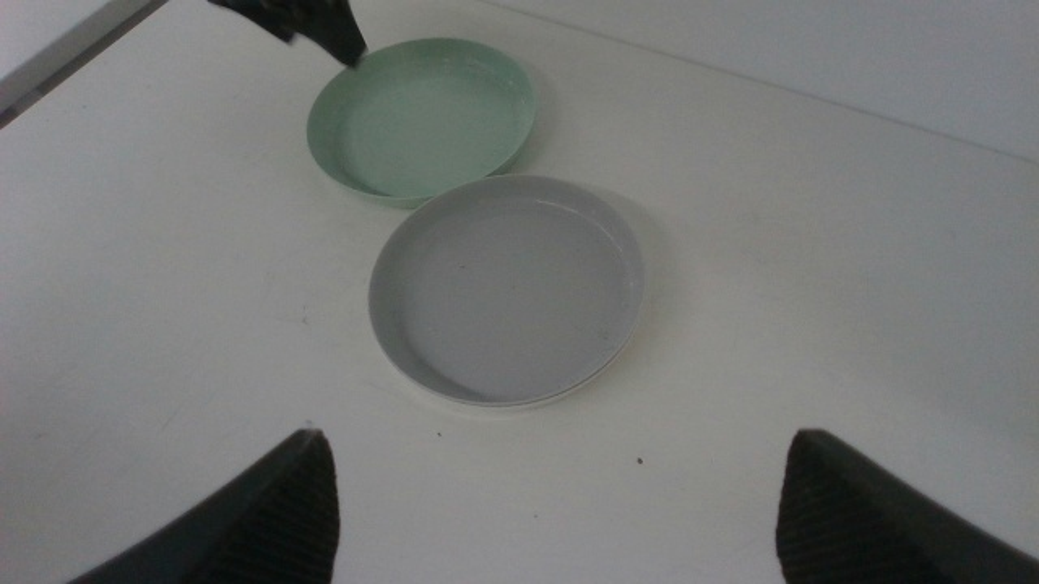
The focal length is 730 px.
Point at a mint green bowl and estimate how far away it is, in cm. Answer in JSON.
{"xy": [419, 122], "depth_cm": 60.2}
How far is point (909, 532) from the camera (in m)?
0.08
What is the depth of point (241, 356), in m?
0.50
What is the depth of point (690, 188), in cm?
54.3
